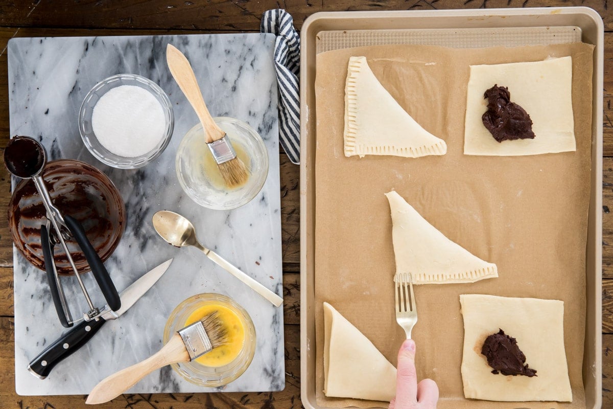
max dimension of the kitchen knife = 20.1 centimetres.
the melted chocolate in bowl at pixel column 71, row 201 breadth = 12.3 centimetres.
est. distance the melted chocolate in bowl at pixel column 71, row 201 to the striped kitchen towel at pixel column 285, row 77 = 26.9 centimetres.
the black-handled scoop span = 19.5 centimetres.
the pastry brush with wooden handle at pixel column 209, row 125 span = 16.5 centimetres.
